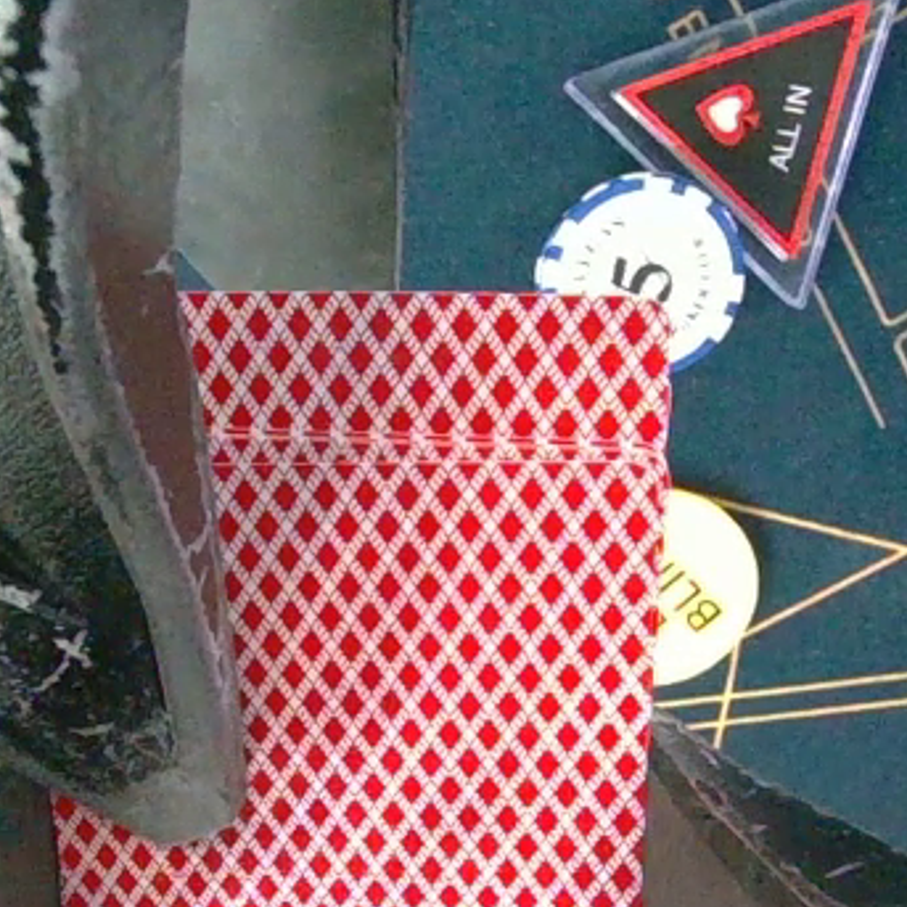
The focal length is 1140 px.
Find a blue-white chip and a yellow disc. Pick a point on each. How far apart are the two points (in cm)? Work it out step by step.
Blue-white chip: pixel (643, 241), depth: about 22.8 cm
Yellow disc: pixel (704, 585), depth: about 27.7 cm
Difference in the image plane: about 7.5 cm
Depth difference = 27.7 - 22.8 = 4.9 cm
Total distance = sqrt(difference in the image plane^2 + depth difference^2) = sqrt(7.5^2 + 4.9^2) = 9.0 cm
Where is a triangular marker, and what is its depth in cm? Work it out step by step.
Location: (728, 104)
Edges: (618, 61), (855, 133)
Size in pixels = sqrt((855 - 618)^2 + (133 - 61)^2) = 248 px
Actual size: about 5.3 cm
Depth = focal length * actual size / size in pixels = 1140 * 5.3 / 248 = 24.4 cm
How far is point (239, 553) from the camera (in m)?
0.113
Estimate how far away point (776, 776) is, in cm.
29.7
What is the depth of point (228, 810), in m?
0.113
